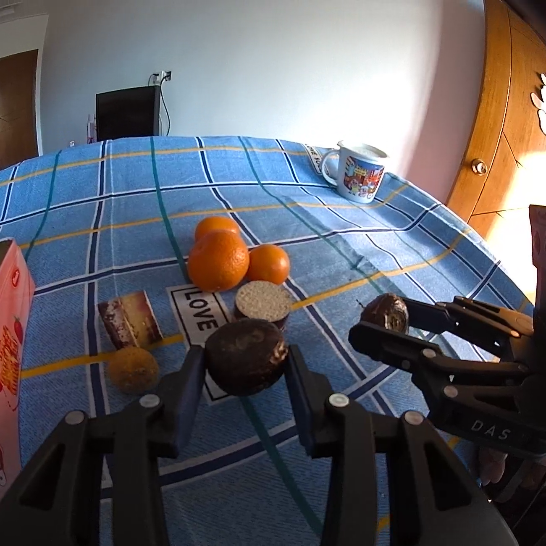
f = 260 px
If the printed mug and the small yellow-green fruit at 133,370 swapped places, would the printed mug look smaller to the camera afterward? Format: JSON
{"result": "no"}
Suppose a pointer is wrongly resting on the dark brown round fruit at 245,353 instead of the printed mug. To fix it, should it slide right or left in the picture? Format: JSON
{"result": "right"}
Trimming the image from the bottom edge upward, which of the printed mug or the small yellow-green fruit at 133,370 stays visible longer? Format: JSON
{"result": "the printed mug"}
Suppose I flip the picture like a mirror. Where does the dark brown round fruit at 245,353 land relative to the printed mug: left or right? Format: JSON
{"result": "right"}
If your eyes travel down the frame, which of the small yellow-green fruit at 133,370 or the printed mug is the final one they meet? Format: JSON
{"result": "the small yellow-green fruit"}
When painting this scene from back to front, would the small yellow-green fruit at 133,370 be painted after the printed mug? Format: JSON
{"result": "yes"}
